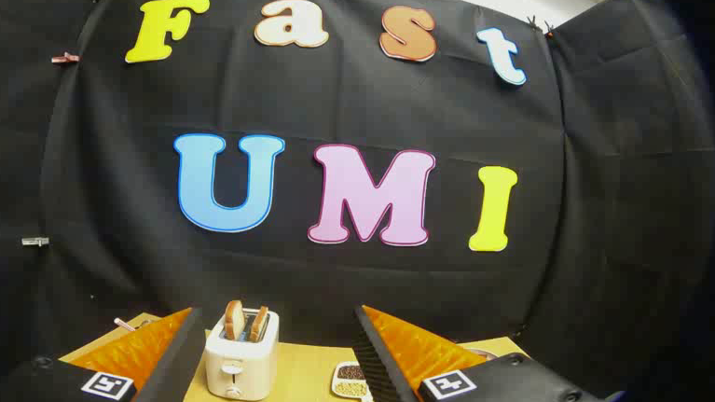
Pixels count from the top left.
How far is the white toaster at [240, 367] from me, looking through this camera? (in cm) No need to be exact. Approximately 41 centimeters
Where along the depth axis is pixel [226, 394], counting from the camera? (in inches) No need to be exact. Approximately 16 inches
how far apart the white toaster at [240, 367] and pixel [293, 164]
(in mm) Approximately 570 millimeters
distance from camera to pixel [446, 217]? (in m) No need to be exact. Approximately 0.88 meters
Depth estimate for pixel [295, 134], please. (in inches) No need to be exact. Approximately 31 inches
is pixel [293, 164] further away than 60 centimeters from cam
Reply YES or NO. YES
